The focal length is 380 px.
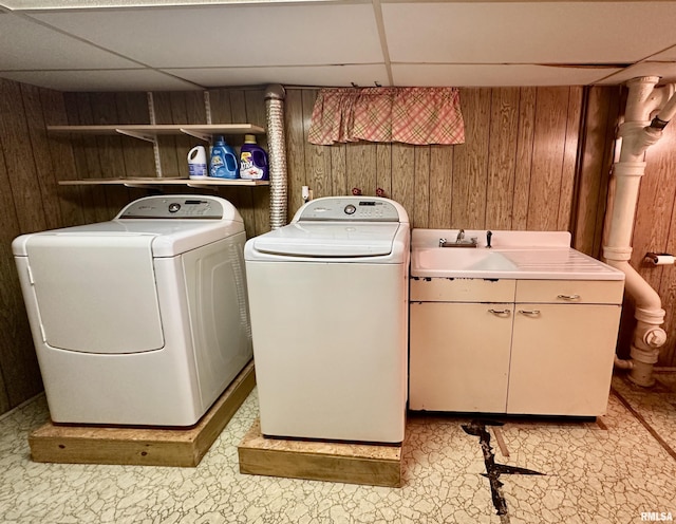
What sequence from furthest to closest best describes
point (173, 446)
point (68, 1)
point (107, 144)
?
1. point (107, 144)
2. point (173, 446)
3. point (68, 1)

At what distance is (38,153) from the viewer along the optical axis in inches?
87.7

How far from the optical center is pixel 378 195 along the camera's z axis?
7.69 feet

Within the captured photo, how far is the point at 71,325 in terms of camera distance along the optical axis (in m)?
1.65

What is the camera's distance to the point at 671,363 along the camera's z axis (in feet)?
8.07

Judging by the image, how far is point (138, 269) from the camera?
1576 mm

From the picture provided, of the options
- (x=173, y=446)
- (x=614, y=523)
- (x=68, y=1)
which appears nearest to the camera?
(x=68, y=1)

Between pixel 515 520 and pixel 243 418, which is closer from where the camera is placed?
pixel 515 520

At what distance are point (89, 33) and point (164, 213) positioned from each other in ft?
3.33

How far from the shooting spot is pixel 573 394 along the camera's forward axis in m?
1.88

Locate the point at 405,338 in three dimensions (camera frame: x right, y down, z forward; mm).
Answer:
(297, 339, 1673)

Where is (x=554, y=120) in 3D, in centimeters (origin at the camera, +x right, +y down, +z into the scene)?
(126, -82, 220)

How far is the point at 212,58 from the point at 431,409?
2012mm

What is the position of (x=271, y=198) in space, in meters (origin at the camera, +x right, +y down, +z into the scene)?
(-0.40, -0.39, 2.30)

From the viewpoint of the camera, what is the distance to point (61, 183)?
7.30 feet

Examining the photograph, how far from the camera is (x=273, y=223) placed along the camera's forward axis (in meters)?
2.31

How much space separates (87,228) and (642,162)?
2902 mm

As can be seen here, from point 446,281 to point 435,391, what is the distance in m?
0.59

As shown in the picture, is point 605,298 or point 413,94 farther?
point 413,94

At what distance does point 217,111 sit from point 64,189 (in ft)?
3.59

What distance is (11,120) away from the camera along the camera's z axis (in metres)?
2.06

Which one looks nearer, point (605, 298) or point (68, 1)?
point (68, 1)

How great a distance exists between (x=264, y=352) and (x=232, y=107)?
1.58 meters
